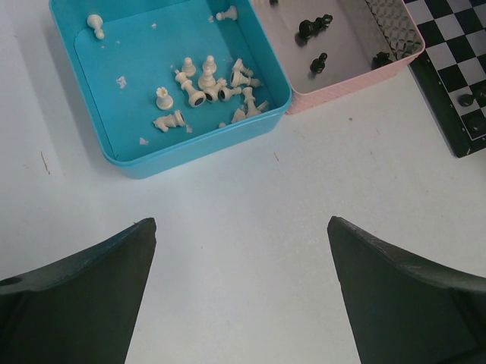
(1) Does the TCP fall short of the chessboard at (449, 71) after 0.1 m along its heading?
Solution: yes
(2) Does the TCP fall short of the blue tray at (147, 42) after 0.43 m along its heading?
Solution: no
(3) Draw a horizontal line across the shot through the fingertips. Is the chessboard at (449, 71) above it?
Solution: yes
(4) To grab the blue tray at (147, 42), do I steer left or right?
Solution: left
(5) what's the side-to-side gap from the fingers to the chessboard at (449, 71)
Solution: 0.26 m right
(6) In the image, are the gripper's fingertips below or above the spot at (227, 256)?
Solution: above
